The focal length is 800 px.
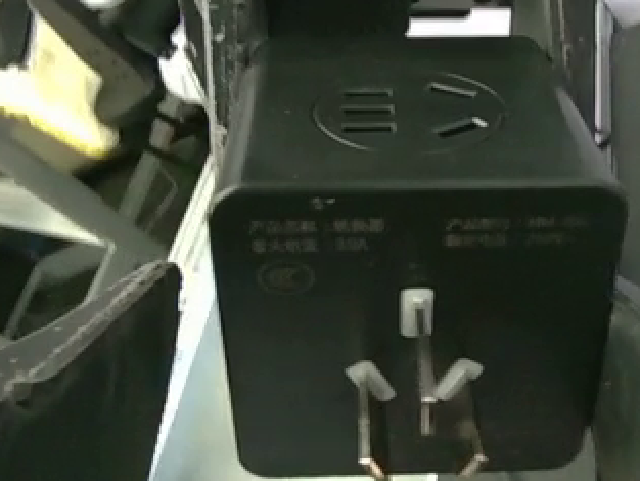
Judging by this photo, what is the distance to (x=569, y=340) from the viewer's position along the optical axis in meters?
0.122

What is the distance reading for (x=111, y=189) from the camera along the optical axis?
248.5 centimetres

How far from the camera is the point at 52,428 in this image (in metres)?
0.096

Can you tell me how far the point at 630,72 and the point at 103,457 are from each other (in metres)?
0.658

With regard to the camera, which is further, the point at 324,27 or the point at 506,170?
the point at 324,27

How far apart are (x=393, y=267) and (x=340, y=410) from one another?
1.15 inches

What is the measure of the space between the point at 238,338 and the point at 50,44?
7.628ft

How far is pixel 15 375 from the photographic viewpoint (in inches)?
3.74

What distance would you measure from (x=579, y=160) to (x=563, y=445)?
0.050 m

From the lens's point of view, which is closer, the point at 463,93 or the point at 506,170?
the point at 506,170

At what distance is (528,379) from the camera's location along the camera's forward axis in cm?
12.6

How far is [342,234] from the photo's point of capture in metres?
0.112

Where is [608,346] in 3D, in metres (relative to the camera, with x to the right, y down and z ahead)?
(0.044, 0.016, 0.121)

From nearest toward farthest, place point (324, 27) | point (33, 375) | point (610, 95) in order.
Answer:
point (33, 375)
point (324, 27)
point (610, 95)

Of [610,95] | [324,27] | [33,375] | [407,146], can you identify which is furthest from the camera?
[610,95]

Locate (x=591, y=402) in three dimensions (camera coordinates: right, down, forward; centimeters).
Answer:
(4.4, 2.6, 13.0)

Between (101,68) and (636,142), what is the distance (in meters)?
0.406

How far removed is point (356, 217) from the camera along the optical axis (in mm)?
110

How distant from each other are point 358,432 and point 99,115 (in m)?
2.236

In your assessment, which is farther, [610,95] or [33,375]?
[610,95]

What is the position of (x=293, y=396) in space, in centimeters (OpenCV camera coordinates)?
(-0.4, 2.4, 13.0)

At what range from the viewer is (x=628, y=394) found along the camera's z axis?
11.2 cm

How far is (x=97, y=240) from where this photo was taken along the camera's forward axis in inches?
94.86
